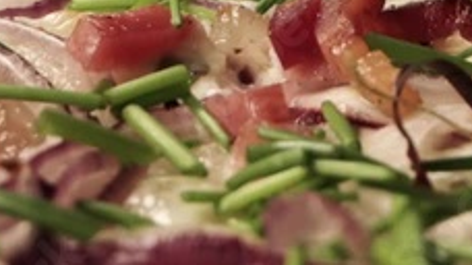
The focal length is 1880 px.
### Which is farther out, pixel (346,15) or the red onion slice seen at (172,249)?
A: pixel (346,15) B: the red onion slice seen at (172,249)
A

### Does pixel (259,183) lie farther from the camera than pixel (69,56)?
A: Yes B: No
B

### Find the depth of pixel (355,183).
A: 1.067 m B: 0.253 m C: 0.519 m D: 2.191 m
B

### Quick check: how far is the red onion slice seen at (172,249) from pixel (355,183)?
0.026 m.

### How far off is pixel (69,56) from pixel (259,183)?
A: 0.098 m B: 0.175 m C: 0.055 m
C

